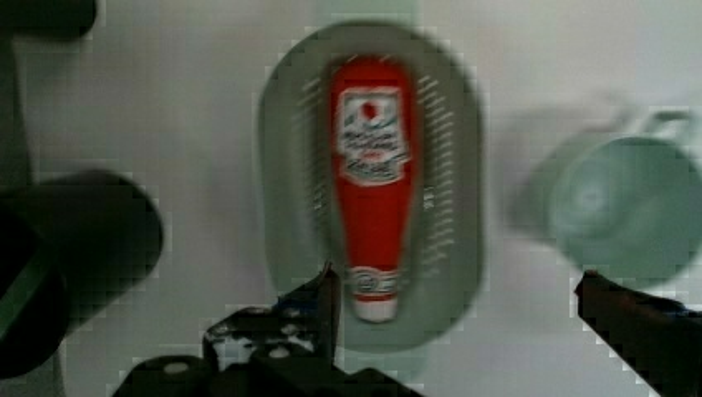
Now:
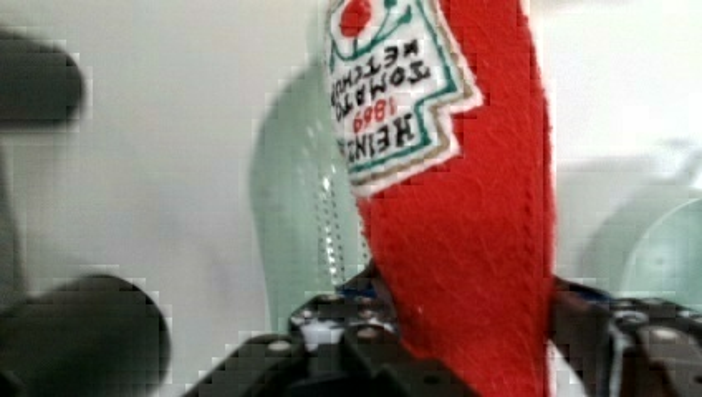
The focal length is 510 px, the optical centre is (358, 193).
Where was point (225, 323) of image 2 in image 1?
hidden
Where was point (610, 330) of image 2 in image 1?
on the gripper
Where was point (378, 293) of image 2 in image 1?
on the gripper
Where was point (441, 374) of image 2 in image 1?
on the gripper
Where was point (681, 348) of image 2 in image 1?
on the gripper
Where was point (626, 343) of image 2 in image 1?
on the gripper
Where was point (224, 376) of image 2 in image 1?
on the gripper
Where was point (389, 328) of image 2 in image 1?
on the gripper
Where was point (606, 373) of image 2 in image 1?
on the gripper
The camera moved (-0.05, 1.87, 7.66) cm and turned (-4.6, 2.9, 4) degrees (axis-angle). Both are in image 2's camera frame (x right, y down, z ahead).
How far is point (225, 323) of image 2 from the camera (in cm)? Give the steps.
Match in image 1: hidden, so can't triangulate
Depth ~ 35.9 cm
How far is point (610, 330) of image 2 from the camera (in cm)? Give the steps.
Match in image 1: it moves with the camera, so can't triangulate
Depth ~ 12.1 cm
